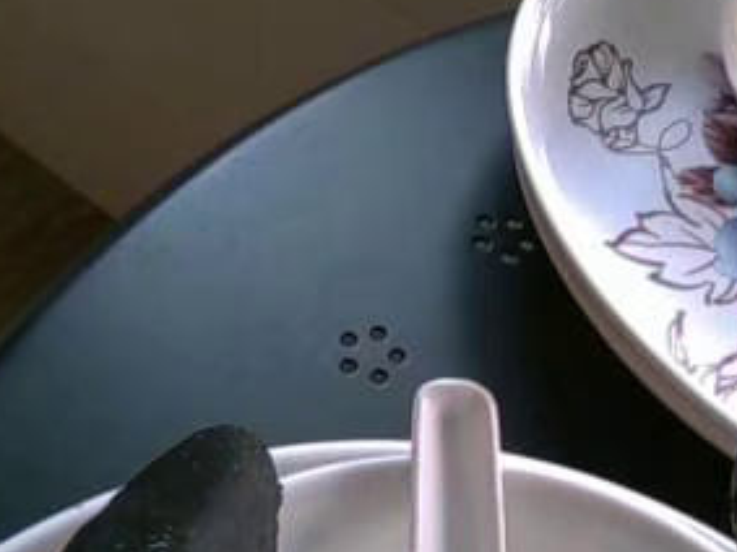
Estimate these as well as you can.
How much is the distance from the spot at pixel (321, 321) to the spot at pixel (589, 108), in inches? Answer in JSON. -> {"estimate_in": 4}
For the log: distance between the spot at pixel (605, 329) and the spot at pixel (654, 27), in inches? Answer in JSON. -> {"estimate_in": 4}
Is the spot at pixel (321, 321) less than 22 inches from the camera? Answer in JSON. -> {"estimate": true}
quick check: the spot at pixel (589, 108) or the spot at pixel (292, 441) closer to cam? Answer in JSON. -> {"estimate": "spot at pixel (292, 441)"}
Which of the spot at pixel (355, 391) and the spot at pixel (654, 27) is at the front, depth-wise? Answer in JSON. -> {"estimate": "spot at pixel (355, 391)"}
I'm wondering how far the spot at pixel (355, 391) is from the spot at pixel (97, 451). I need it in inches. Answer in JSON. -> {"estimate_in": 2}
